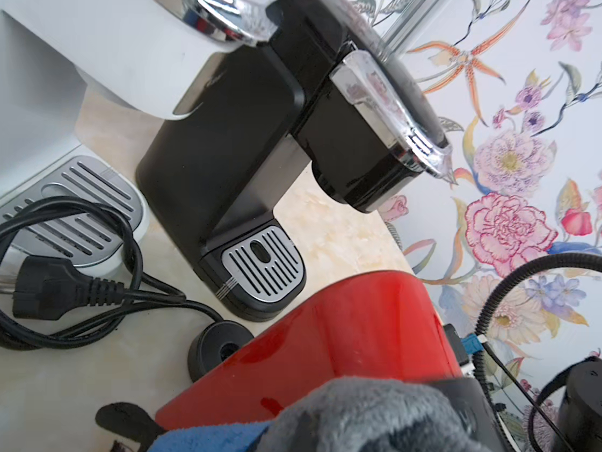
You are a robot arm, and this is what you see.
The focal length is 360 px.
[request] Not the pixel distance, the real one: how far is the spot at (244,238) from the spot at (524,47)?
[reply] Roughly 56.9cm in a straight line.
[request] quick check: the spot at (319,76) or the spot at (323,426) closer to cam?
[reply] It looks like the spot at (323,426) is nearer.
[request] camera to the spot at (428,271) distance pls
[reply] 70.8cm from the camera.
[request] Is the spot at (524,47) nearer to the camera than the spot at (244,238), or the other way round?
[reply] Pretty sure it's the spot at (244,238).
